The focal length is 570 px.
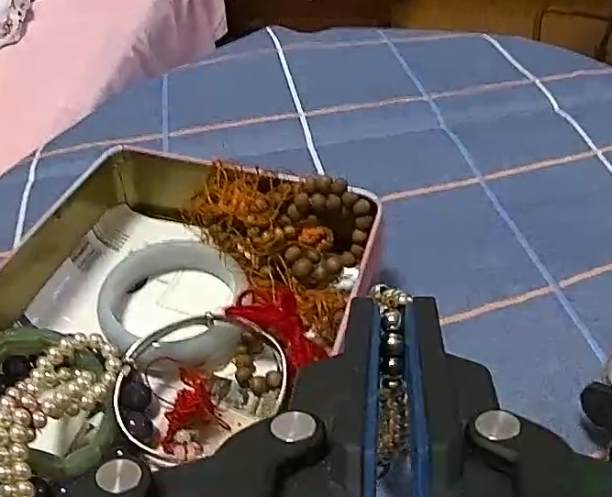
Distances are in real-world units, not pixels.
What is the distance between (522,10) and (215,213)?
2.132 m

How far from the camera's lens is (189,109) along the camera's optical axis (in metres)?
0.377

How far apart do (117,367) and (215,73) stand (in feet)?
0.861

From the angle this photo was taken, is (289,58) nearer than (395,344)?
No

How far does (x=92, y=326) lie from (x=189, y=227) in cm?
7.8

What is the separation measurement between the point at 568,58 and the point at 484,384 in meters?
0.419

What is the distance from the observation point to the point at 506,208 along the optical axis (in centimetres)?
30.8

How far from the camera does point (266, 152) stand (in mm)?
347

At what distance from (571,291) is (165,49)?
3.134 feet

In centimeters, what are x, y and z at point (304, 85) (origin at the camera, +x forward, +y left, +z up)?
(39.4, 0.3, 11.6)

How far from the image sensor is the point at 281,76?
40.2 cm

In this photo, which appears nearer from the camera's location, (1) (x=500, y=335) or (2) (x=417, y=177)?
(1) (x=500, y=335)

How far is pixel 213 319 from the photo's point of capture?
0.764ft

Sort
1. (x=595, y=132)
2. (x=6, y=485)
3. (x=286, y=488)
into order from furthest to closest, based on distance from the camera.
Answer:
1. (x=595, y=132)
2. (x=6, y=485)
3. (x=286, y=488)

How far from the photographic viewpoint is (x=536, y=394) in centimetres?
22.6

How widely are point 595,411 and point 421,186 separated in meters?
0.171

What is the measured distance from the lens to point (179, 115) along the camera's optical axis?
37.3 cm

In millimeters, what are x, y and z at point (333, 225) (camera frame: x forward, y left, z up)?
(257, -12, 11)

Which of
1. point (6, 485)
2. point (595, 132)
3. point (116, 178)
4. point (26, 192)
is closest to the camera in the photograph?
point (6, 485)

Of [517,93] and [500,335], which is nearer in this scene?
[500,335]

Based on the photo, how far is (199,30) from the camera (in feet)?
4.043

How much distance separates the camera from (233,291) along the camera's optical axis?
260mm

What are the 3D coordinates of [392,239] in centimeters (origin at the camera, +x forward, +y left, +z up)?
(29.6, -4.5, 0.4)
